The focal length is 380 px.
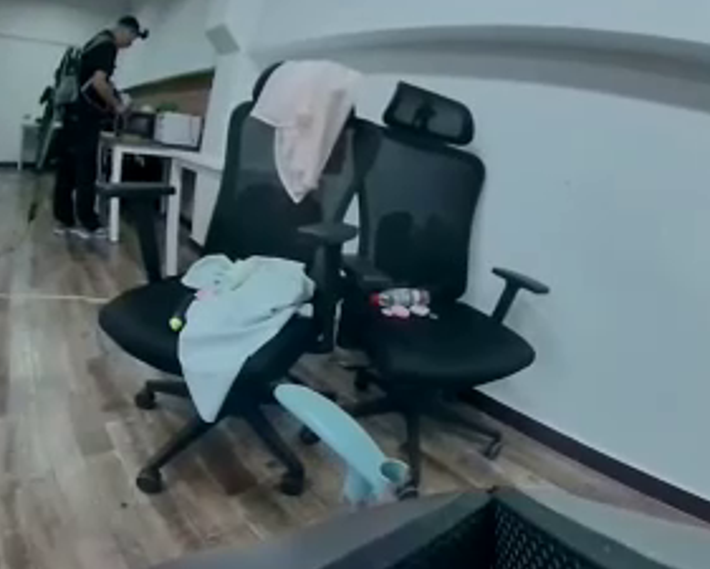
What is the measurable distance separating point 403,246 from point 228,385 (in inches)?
28.31

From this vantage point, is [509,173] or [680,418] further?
[509,173]

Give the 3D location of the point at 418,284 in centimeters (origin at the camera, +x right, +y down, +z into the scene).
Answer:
(21.7, 0.0, 133.7)

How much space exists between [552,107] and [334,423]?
134.0 cm

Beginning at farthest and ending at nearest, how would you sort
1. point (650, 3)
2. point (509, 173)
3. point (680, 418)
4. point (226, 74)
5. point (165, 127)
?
point (165, 127) → point (226, 74) → point (509, 173) → point (680, 418) → point (650, 3)

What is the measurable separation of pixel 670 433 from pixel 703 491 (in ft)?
0.866

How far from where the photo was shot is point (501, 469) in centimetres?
115.3

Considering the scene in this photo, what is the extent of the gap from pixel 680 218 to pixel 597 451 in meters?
0.892

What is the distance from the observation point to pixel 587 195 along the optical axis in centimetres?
109.3

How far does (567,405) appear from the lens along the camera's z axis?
47.70 inches

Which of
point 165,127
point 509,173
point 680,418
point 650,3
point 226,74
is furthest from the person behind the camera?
point 165,127

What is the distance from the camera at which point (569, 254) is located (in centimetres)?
116.0

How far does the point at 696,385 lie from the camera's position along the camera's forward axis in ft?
2.810

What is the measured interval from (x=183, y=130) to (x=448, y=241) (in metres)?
2.839

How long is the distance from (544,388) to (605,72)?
1181 mm

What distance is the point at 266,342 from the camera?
88.2cm

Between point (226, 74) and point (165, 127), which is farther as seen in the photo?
point (165, 127)

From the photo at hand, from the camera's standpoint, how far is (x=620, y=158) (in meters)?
0.995

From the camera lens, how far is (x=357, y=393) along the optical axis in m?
1.536

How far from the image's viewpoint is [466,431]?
135.6 cm

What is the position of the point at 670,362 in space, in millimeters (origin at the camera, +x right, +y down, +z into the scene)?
(983, 260, 919)

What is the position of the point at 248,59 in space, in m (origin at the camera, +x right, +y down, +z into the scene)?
(-0.807, -1.525, 2.557)

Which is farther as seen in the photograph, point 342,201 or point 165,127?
point 165,127
